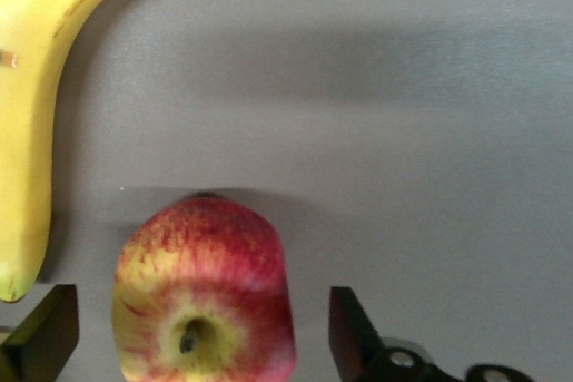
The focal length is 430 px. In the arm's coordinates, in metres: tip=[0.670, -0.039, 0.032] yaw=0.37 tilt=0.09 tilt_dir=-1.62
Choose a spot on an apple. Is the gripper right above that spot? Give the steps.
Apple: at (204, 303)
Where the gripper would land: (203, 310)
Error right in the image ≈ 0.004 m
Error up in the image ≈ 0.018 m
Image right, in the arm's axes = (cos(yaw), sin(yaw)) = (cos(0.37), sin(0.37)) = (0.932, 0.362)
Image up, in the arm's axes = (-sin(yaw), cos(yaw)) = (-0.362, 0.932)
Move = error right × image right + error up × image up = 0.004 × (0.932, 0.362) + 0.018 × (-0.362, 0.932) = (-0.003, 0.018) m
Target = tip + move = (0.670, -0.039) + (-0.003, 0.018) = (0.667, -0.021) m
Distance to move = √((-0.003)² + 0.018²) = 0.018 m
Lined up (within 0.02 m)? 0.018 < 0.02, so yes
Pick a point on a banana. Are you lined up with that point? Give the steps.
Banana: at (53, 60)
Where the gripper would land: (203, 310)
Error right in the image ≈ -0.052 m
Error up in the image ≈ 0.094 m
Image right, in the arm's axes = (cos(yaw), sin(yaw)) = (cos(0.37), sin(0.37)) = (0.932, 0.362)
Image up, in the arm's axes = (-sin(yaw), cos(yaw)) = (-0.362, 0.932)
Move = error right × image right + error up × image up = -0.052 × (0.932, 0.362) + 0.094 × (-0.362, 0.932) = (-0.082, 0.069) m
Target = tip + move = (0.670, -0.039) + (-0.082, 0.069) = (0.588, 0.030) m
Distance to move = √((-0.082)² + 0.069²) = 0.107 m
Lined up (within 0.02 m)? 0.107 ≥ 0.02, so no
